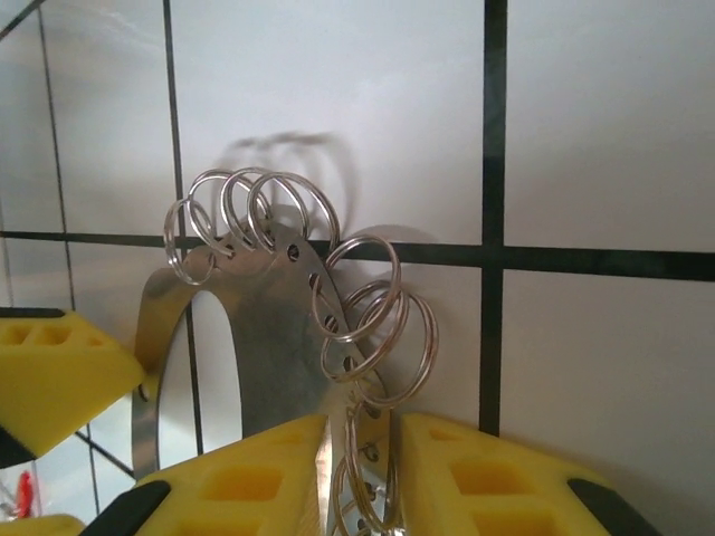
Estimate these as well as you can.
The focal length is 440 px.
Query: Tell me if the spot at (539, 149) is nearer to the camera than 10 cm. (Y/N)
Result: Y
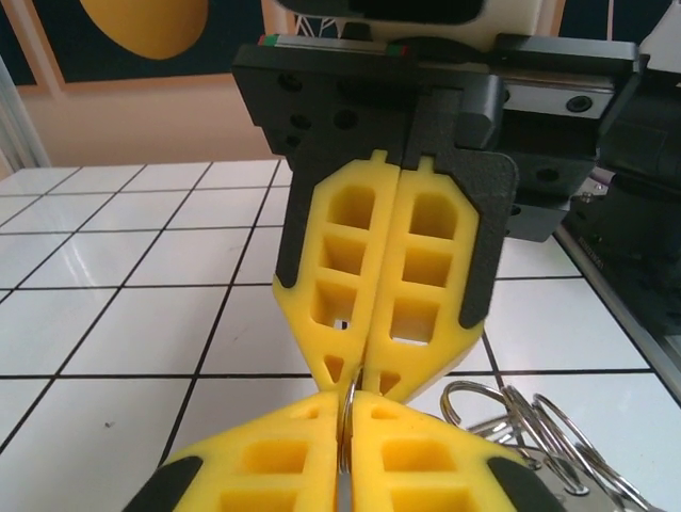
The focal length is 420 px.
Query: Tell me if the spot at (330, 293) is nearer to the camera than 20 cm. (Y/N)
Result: Y
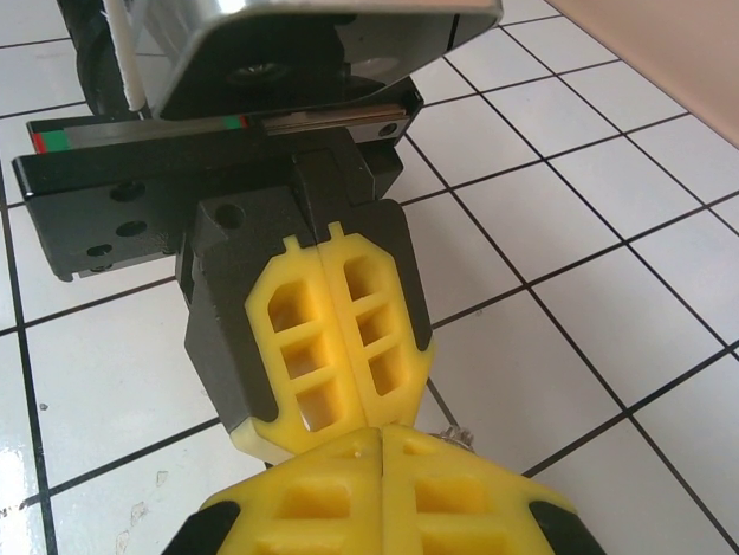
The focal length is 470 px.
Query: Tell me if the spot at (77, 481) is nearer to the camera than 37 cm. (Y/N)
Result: Y
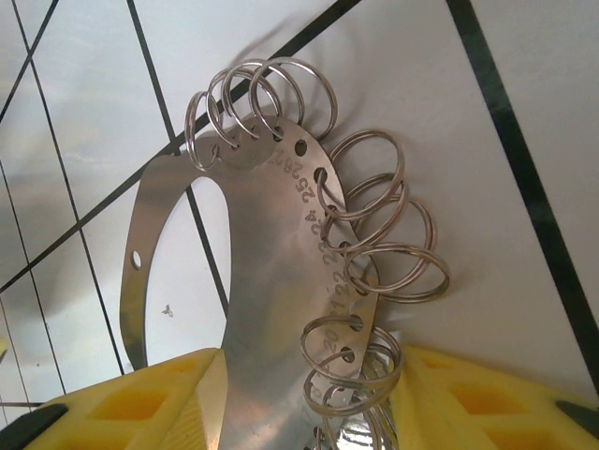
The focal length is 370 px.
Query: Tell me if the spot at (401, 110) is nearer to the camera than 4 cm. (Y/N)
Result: N
